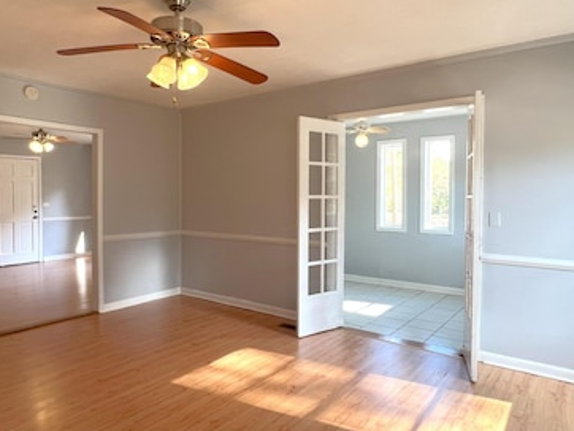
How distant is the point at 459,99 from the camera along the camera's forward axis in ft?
12.1

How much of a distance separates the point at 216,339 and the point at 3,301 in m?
3.26

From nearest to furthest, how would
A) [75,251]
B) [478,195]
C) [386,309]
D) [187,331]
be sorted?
[478,195]
[187,331]
[386,309]
[75,251]

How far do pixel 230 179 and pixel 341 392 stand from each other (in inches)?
118

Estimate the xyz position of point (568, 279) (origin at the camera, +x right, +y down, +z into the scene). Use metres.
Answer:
(2.08, 0.47, 3.44)

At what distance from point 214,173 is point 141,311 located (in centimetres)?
194

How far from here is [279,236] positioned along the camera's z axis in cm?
495

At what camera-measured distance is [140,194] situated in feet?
17.3

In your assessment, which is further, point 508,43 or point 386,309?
point 386,309

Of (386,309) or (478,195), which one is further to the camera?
(386,309)

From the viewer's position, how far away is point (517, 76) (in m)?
3.55

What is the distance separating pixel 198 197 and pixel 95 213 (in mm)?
1364

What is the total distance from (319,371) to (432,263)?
3.68 metres

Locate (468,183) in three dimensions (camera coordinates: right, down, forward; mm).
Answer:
(1522, -284, 3815)

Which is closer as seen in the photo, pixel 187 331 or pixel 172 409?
pixel 172 409

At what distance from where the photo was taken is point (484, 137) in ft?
12.0

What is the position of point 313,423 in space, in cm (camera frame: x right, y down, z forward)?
(14, 129, 271)

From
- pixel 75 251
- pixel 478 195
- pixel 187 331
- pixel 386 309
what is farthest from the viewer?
pixel 75 251

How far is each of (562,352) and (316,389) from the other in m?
1.89

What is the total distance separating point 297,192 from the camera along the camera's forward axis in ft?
14.4

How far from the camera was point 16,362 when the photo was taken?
3410 mm

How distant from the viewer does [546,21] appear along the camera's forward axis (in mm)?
3053

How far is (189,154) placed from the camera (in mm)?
5690
